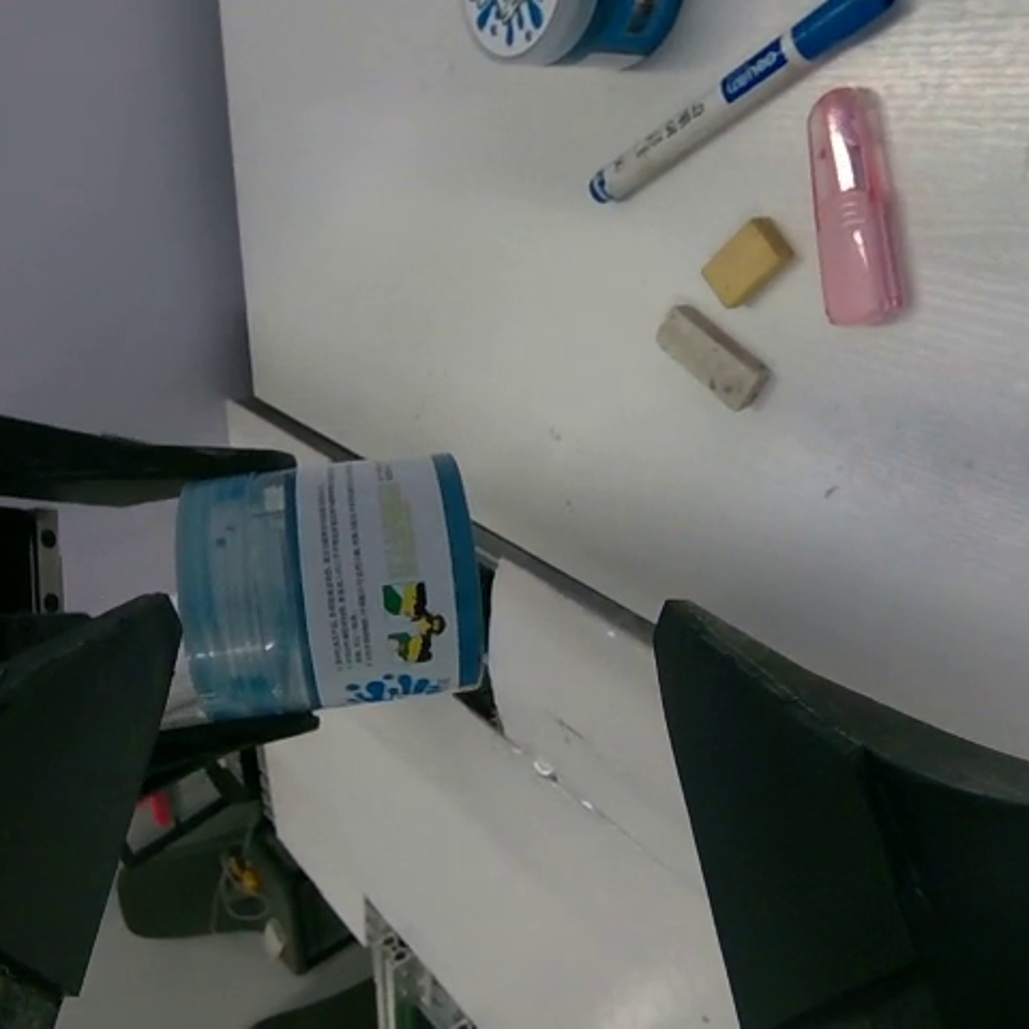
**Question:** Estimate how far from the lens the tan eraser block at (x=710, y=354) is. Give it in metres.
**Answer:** 0.370 m

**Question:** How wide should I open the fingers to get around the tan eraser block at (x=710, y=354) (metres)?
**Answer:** 0.023 m

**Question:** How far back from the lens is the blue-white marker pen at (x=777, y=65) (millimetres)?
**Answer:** 311 mm

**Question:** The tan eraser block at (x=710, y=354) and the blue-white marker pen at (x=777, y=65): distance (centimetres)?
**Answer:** 11.5 cm

